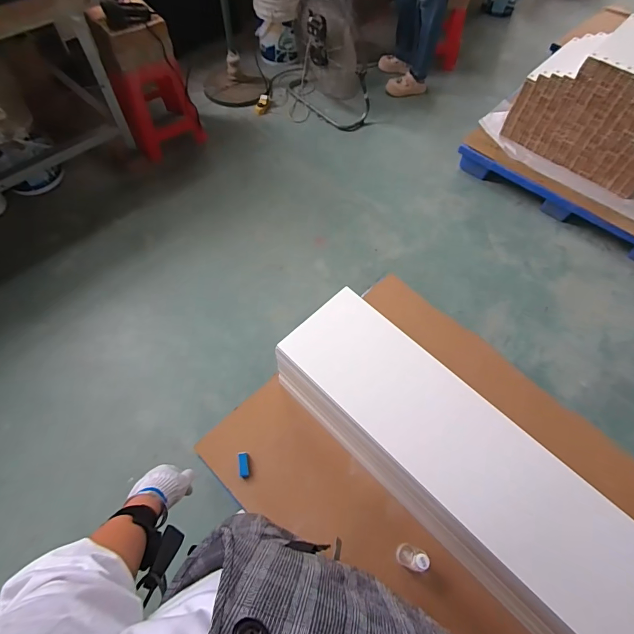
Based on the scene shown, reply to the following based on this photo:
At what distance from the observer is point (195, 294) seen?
5.258 ft

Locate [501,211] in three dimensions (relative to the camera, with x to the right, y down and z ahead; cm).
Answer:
(105.3, -60.4, 215.7)

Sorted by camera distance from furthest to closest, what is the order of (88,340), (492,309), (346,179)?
(346,179) > (492,309) > (88,340)

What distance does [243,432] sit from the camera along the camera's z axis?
3.958ft

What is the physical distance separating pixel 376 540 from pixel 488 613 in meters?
0.353

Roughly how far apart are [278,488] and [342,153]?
1859 mm

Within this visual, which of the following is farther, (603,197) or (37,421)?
(603,197)

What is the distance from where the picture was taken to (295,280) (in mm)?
1739

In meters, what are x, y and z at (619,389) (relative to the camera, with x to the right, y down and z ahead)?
(1.255, 0.301, 1.567)

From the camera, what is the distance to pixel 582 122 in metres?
1.904

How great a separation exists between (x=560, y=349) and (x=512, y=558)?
39.36 inches

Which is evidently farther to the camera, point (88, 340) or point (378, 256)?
point (378, 256)

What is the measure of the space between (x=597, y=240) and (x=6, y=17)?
9.058 feet

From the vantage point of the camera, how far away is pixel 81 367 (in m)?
1.510

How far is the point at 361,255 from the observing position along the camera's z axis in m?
1.815

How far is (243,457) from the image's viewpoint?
46.30 inches

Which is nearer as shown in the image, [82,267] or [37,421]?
[37,421]

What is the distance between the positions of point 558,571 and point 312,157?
211.4 centimetres

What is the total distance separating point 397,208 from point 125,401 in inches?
63.74

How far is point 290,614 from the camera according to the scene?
24.8cm

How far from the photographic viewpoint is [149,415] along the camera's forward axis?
1.424 metres

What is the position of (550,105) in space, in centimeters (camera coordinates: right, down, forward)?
(120.7, -109.6, 195.1)

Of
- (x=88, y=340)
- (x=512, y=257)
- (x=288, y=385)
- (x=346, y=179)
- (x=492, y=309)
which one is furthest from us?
(x=346, y=179)
